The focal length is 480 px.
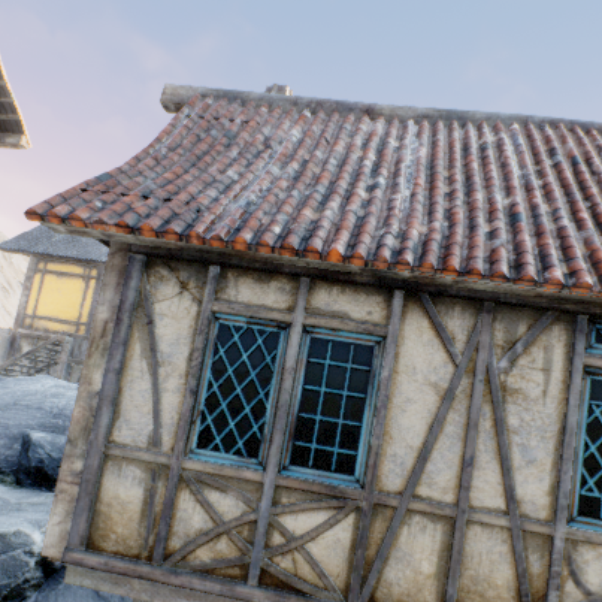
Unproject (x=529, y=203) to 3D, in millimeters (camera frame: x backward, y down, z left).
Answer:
(-4980, -970, -2349)

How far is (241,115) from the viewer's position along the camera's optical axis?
6886 mm

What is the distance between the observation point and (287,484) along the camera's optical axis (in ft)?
13.1

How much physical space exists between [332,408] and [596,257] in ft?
8.54

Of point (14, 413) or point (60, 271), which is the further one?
point (60, 271)

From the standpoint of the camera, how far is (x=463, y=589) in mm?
3611

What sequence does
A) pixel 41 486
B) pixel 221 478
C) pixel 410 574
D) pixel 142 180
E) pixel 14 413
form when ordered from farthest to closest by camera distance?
pixel 14 413 > pixel 41 486 > pixel 142 180 > pixel 221 478 > pixel 410 574

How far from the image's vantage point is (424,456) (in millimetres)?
3899

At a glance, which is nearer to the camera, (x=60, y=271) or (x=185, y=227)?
(x=185, y=227)

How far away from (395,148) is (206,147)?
230 centimetres

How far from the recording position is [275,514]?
12.9 ft

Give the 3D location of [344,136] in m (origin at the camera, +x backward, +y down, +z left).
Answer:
(-6.37, -2.04, -0.56)

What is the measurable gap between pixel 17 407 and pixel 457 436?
6317 millimetres

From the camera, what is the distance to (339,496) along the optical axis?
154 inches

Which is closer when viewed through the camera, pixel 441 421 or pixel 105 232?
pixel 441 421

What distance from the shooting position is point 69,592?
5.04 meters

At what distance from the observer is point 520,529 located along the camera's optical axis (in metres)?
3.65

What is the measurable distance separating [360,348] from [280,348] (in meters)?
0.73

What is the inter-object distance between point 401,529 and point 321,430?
3.50ft

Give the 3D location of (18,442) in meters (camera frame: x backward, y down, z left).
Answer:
(-6.45, 1.95, 3.83)

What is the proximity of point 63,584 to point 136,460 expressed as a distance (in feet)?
7.36

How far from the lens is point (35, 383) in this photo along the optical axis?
7648 millimetres

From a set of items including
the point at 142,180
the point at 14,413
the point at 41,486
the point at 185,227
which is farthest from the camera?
the point at 14,413
